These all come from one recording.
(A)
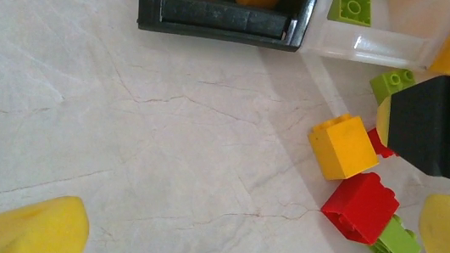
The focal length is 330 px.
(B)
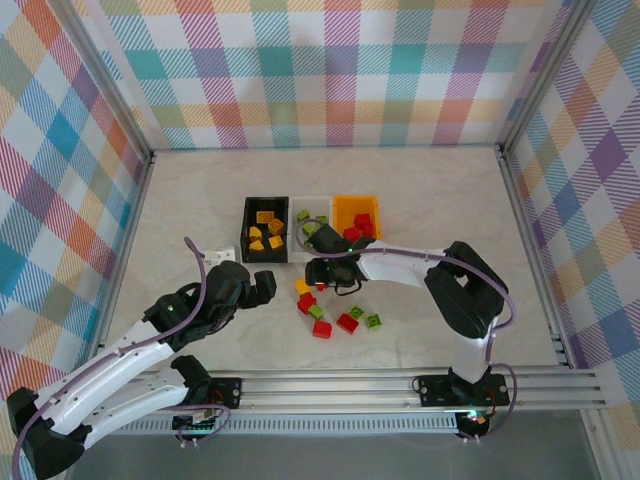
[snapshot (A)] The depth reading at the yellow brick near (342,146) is 0.24 m.
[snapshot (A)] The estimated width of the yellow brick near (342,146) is 0.04 m.
